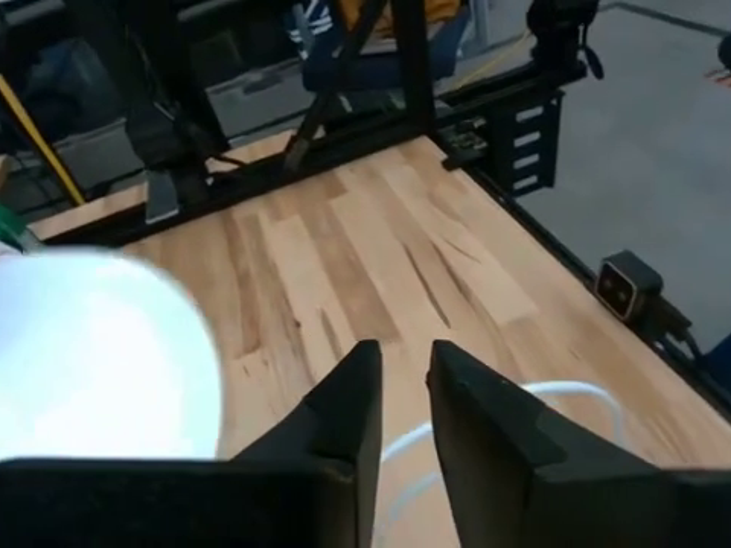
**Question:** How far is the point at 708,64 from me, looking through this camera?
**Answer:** 80.1 inches

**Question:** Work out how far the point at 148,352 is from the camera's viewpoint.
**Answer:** 9.4 inches

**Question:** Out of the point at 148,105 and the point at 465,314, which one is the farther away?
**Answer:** the point at 148,105

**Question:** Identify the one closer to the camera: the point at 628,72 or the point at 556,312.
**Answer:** the point at 556,312

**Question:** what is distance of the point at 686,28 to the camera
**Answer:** 91.4 inches

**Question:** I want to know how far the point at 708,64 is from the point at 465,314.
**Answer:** 86.2 inches

